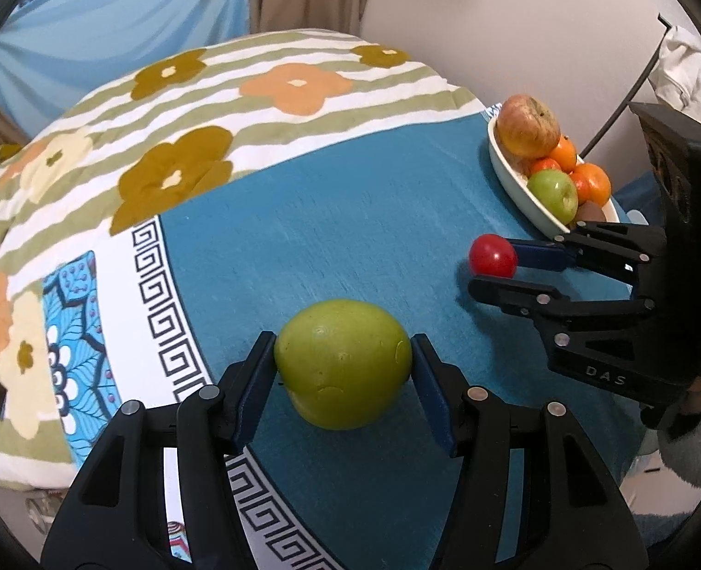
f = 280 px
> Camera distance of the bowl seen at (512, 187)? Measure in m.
0.20 m
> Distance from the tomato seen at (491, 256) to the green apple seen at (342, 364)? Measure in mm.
122 mm
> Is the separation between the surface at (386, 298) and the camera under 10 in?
Yes
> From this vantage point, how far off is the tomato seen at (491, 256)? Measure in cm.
16 cm
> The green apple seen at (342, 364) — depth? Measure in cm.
9 cm
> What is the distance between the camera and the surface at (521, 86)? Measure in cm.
62 cm
